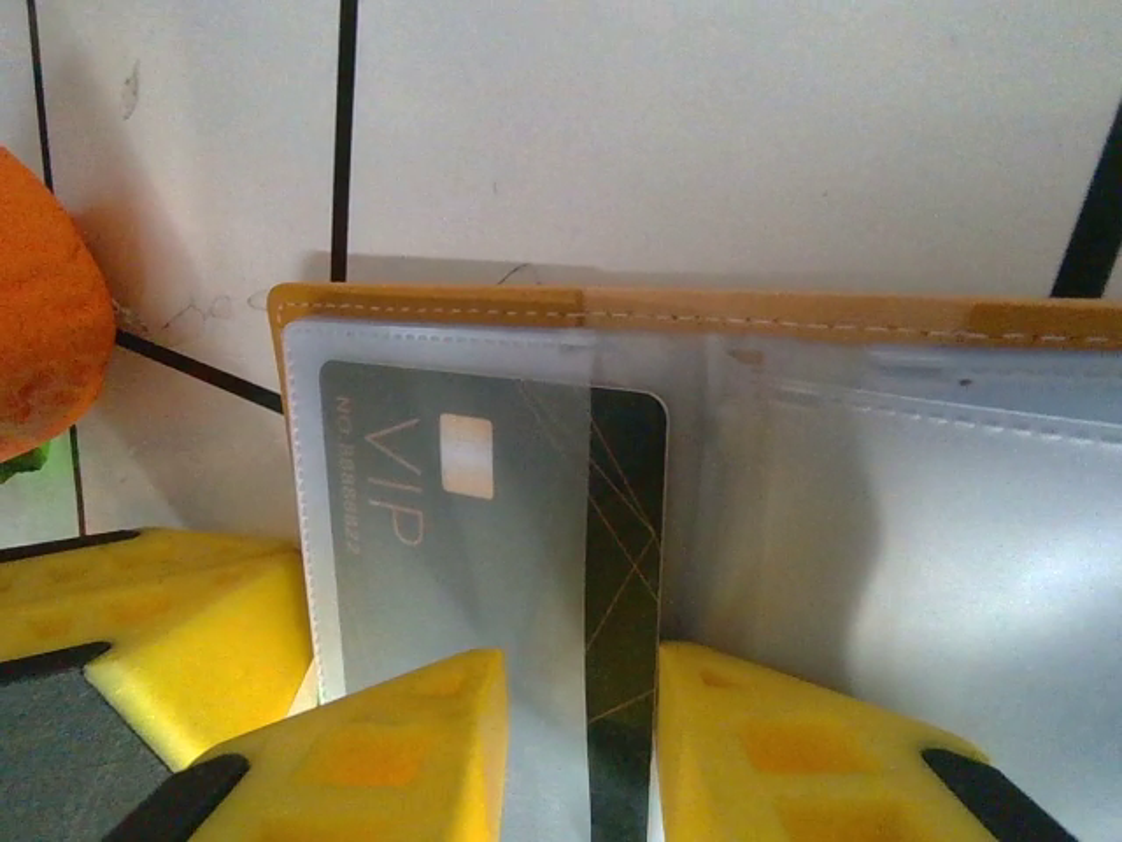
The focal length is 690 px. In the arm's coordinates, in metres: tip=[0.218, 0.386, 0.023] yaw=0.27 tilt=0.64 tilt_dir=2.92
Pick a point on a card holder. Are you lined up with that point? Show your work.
Card holder: at (702, 307)
Going straight down, the gripper lands at: (580, 680)
Offset right in the picture: about 0.015 m
Offset up in the picture: about 0.050 m
Picture right, in the arm's axes = (cos(yaw), sin(yaw)) = (cos(0.27), sin(0.27)) = (0.964, 0.267)
Picture up, in the arm's axes = (-sin(yaw), cos(yaw)) = (-0.267, 0.964)
Move = offset right * picture right + offset up * picture up = 0.015 * (0.964, 0.267) + 0.050 * (-0.267, 0.964) = (0.001, 0.052) m
New position = tip + move = (0.218, 0.386) + (0.001, 0.052) = (0.219, 0.438) m
Length of the move = sqrt(0.001^2 + 0.052^2) = 0.052 m
Lined up (within 0.02 m)? 0.052 >= 0.02, so no
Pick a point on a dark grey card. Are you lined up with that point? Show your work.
Dark grey card: at (475, 509)
Going straight down, the gripper lands at: (580, 680)
Offset right in the picture: about -0.015 m
Offset up in the picture: about 0.023 m
Picture right, in the arm's axes = (cos(yaw), sin(yaw)) = (cos(0.27), sin(0.27)) = (0.964, 0.267)
Picture up, in the arm's axes = (-sin(yaw), cos(yaw)) = (-0.267, 0.964)
Move = offset right * picture right + offset up * picture up = -0.015 * (0.964, 0.267) + 0.023 * (-0.267, 0.964) = (-0.021, 0.018) m
New position = tip + move = (0.218, 0.386) + (-0.021, 0.018) = (0.197, 0.404) m
Length of the move = sqrt((-0.021)^2 + 0.018^2) = 0.028 m
Lined up (within 0.02 m)? 0.028 >= 0.02, so no
